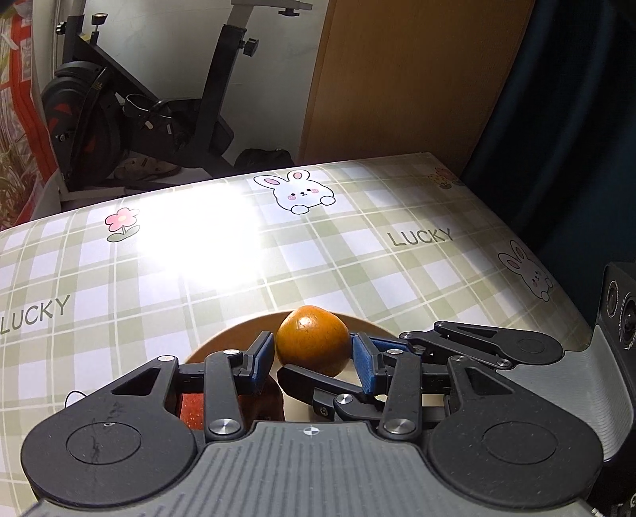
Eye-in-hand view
nearer of the red apple @ column 191, row 414 and the beige plate @ column 235, row 332:
The red apple
the wooden panel @ column 398, row 80 vs the tablecloth @ column 318, row 259 depth delta:
11.7 cm
shallower of the orange @ column 312, row 338 and point column 378, row 163:
The orange @ column 312, row 338
camera range to point column 457, row 159:
49.4 cm
camera-to-point column 355, row 166 distance:
40.5 cm
point column 243, row 145 vs point column 69, row 219 depth delta:
86.7 cm
